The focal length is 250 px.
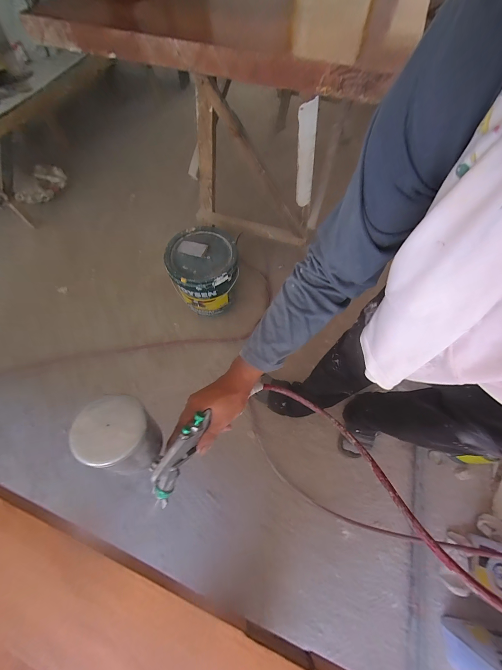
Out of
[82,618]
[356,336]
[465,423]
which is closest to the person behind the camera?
[82,618]

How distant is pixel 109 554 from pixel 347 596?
86.8cm

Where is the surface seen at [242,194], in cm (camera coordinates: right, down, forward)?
(-4.9, -80.3, 146.2)

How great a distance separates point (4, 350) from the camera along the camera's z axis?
1.744 meters

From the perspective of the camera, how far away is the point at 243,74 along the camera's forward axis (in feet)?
1.631

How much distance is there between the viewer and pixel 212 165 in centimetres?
112.9

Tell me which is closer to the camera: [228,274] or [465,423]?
[465,423]

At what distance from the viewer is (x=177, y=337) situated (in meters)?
1.313

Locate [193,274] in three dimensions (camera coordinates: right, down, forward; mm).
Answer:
(-234, -246, 1044)

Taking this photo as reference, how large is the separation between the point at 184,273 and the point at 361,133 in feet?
3.295

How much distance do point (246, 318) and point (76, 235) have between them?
3.871ft

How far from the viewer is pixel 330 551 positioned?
0.896m

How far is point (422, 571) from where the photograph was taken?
2.809ft

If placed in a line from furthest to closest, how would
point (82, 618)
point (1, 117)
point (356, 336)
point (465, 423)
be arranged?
1. point (1, 117)
2. point (356, 336)
3. point (465, 423)
4. point (82, 618)

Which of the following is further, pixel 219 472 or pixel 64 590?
pixel 219 472

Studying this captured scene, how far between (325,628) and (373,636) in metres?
0.145

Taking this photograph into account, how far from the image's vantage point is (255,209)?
1.480 metres

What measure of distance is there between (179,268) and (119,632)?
38.94 inches

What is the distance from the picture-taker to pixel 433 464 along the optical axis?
3.244ft

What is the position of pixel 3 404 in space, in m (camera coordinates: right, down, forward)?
(-1.013, 0.285, 1.043)

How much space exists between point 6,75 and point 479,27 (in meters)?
2.058

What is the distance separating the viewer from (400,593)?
838 mm

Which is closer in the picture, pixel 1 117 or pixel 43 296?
pixel 1 117
